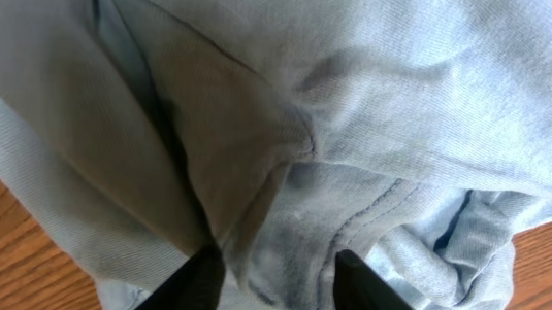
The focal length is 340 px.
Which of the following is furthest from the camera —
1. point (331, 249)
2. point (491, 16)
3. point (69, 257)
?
point (69, 257)

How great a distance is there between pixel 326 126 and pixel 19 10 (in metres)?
0.082

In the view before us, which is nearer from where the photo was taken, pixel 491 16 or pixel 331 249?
pixel 491 16

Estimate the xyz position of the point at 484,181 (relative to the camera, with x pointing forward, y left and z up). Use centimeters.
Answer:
(11.0, -6.9, -0.9)

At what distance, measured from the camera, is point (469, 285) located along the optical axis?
13.7cm

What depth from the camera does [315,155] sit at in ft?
0.325

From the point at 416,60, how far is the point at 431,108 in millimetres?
15

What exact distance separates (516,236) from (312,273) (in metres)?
0.104

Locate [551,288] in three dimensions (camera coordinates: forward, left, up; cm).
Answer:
(17.0, -14.0, -6.8)

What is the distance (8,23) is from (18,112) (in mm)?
22

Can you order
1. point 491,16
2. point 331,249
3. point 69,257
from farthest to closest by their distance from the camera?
point 69,257
point 331,249
point 491,16

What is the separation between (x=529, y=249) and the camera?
0.518 feet

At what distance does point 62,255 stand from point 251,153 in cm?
11.6

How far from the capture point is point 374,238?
12.3 cm

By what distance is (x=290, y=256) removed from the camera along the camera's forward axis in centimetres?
11.6

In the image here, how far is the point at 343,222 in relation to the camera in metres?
0.116

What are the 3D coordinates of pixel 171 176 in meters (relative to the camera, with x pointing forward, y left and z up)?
(0.097, 0.030, -0.006)

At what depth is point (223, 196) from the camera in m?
0.097

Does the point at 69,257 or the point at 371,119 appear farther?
the point at 69,257

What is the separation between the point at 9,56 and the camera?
8.0 centimetres

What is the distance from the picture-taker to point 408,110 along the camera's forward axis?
95 mm

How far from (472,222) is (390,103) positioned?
0.076m

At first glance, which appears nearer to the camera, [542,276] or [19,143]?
[19,143]
